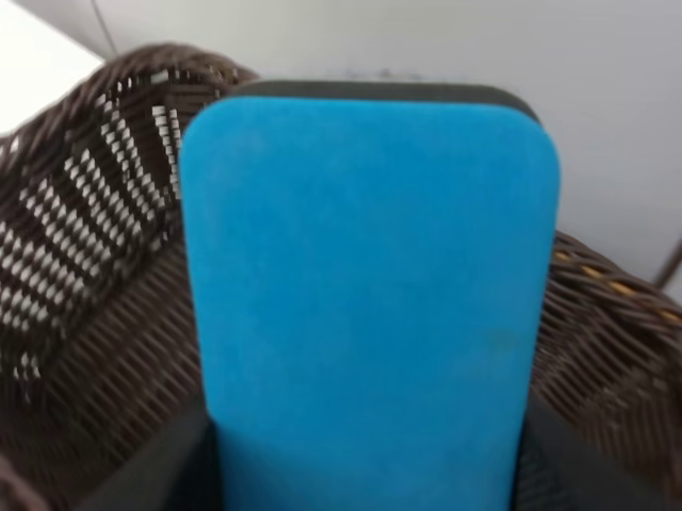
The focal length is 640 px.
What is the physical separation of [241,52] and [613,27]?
0.889 feet

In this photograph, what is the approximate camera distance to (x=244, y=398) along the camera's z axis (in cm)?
9.4

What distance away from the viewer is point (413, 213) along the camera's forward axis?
0.267ft

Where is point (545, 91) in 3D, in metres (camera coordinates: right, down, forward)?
(0.121, -0.100, 0.384)

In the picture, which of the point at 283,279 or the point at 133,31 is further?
the point at 133,31

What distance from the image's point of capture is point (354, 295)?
86 mm

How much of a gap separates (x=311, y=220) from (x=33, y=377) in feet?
1.02

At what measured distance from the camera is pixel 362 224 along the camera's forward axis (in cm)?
8.2

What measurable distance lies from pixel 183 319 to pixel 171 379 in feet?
0.11

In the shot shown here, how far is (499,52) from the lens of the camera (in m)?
0.39

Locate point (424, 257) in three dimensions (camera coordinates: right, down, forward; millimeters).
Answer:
(11, 0, 84)

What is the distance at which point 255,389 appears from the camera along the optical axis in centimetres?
9.3

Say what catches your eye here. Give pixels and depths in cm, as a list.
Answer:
- blue eraser block (368, 297): 8.6 cm

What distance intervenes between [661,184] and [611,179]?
0.03 metres

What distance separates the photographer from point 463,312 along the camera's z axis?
0.284ft

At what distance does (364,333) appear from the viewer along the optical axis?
0.290 feet

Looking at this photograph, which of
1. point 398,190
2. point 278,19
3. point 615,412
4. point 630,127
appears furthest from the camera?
point 278,19

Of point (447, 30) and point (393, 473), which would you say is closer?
point (393, 473)
